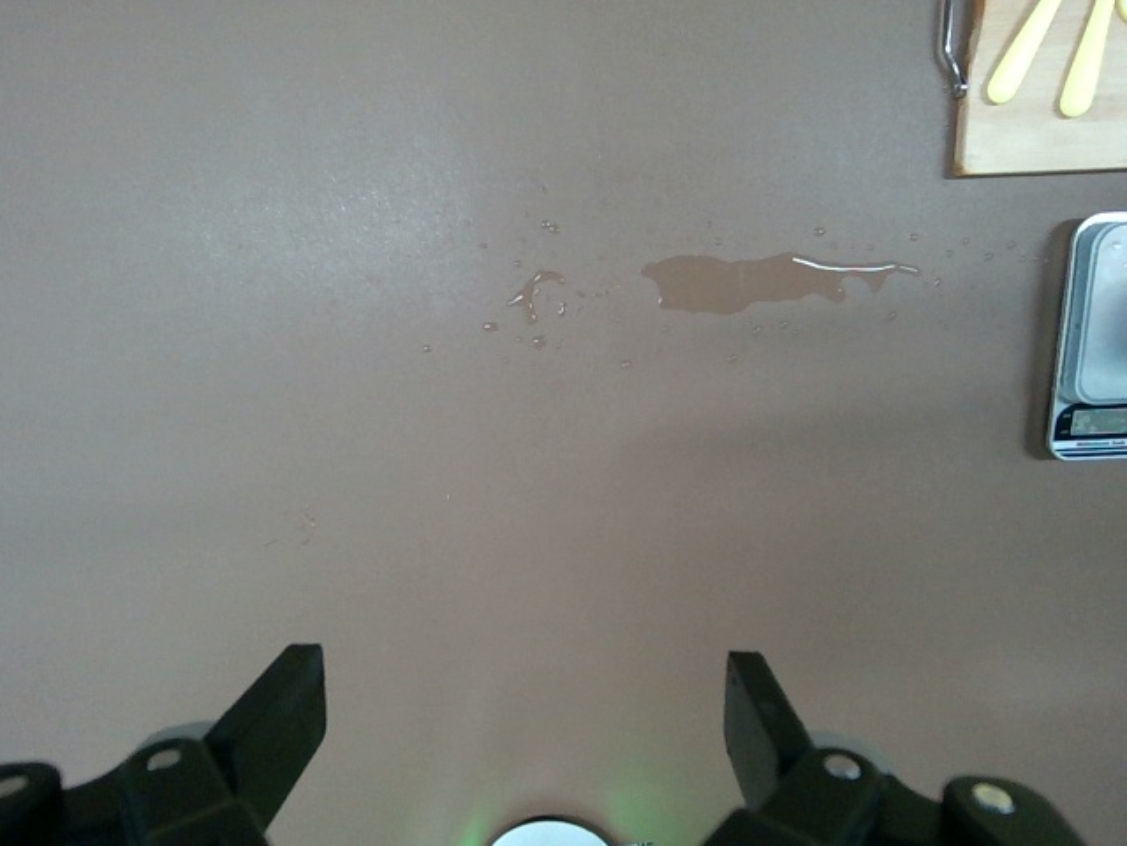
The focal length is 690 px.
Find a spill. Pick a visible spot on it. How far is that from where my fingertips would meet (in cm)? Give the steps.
Where the fingertips would meet: pixel (526, 688), depth ≈ 16.4 cm
Spill: pixel (694, 282), depth ≈ 56.9 cm
Ahead = object depth - fingertip depth = 56.9 - 16.4 = 40.5 cm
Right of the fingertips ≈ 11.5 cm
Down from the fingertips ≈ -18.5 cm
Total distance = sqrt(ahead^2 + right^2 + down^2) = sqrt(40.5^2 + 11.5^2 + (-18.5)^2) = 46.0 cm
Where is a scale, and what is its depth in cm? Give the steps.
Location: (1089, 383)
Opposite edges: (1087, 221), (1087, 459)
Span in pixels = 459 - 221 = 238 px
Real span ≈ 19.8 cm
Depth = focal length * real span / span in pixels = 690 * 19.8 / 238 = 57.4 cm
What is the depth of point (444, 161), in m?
0.55
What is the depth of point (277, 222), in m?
0.56
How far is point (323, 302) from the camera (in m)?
0.58
